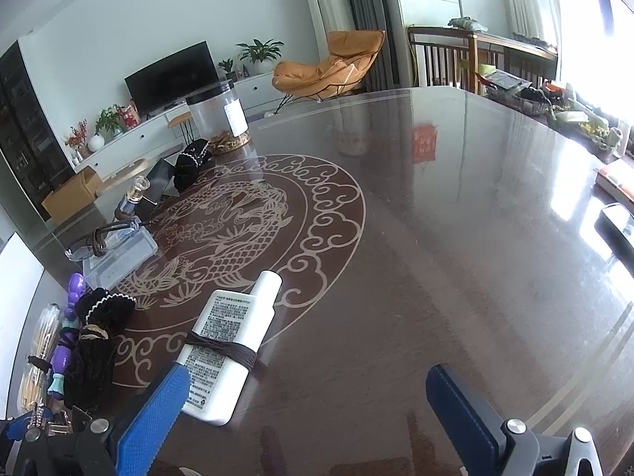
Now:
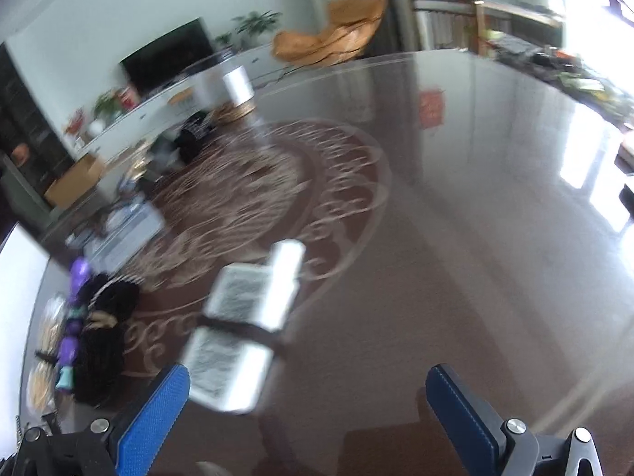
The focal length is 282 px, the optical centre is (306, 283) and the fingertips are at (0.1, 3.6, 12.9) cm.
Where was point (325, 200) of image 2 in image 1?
[310, 234]
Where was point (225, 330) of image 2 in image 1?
[209, 349]
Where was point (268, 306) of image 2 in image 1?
[250, 330]
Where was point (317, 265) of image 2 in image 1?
[298, 295]
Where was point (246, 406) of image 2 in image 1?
[225, 418]
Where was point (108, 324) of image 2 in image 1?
[103, 336]
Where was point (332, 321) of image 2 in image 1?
[308, 345]
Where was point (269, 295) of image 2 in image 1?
[251, 320]
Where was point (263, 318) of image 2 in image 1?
[245, 340]
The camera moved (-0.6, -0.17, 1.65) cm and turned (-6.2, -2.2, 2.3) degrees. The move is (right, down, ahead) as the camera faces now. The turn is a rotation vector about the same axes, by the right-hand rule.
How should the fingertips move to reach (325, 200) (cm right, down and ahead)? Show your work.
In image 1: (310, 234)
Lens distortion: small
With the camera's turn undone = (310, 234) rotated by (6.2, 2.2, -2.3) degrees = (318, 201)
Parallax in x = 318 - 325 = -7 px, too small to triangulate
Depth by eye: about 21.4 cm
Right of the camera: about 1.5 cm
Down from the camera: about -6.6 cm
From the fingertips = (right, down, depth) - fingertips = (1.5, -6.6, 21.4) - (0.1, 3.6, 12.9) = (1.4, -10.2, 8.5) cm
If I closed now, would that point be between the fingertips? no
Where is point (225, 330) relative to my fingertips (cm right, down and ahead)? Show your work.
In image 1: (209, 349)
Lens distortion: too large to triangulate
Depth by eye: about 14.9 cm
Right of the camera: about -4.4 cm
Down from the camera: about 2.6 cm
From the fingertips = (right, down, depth) - fingertips = (-4.4, 2.6, 14.9) - (0.1, 3.6, 12.9) = (-4.5, -1.0, 2.0) cm
If I closed now, would that point be between the fingertips? no
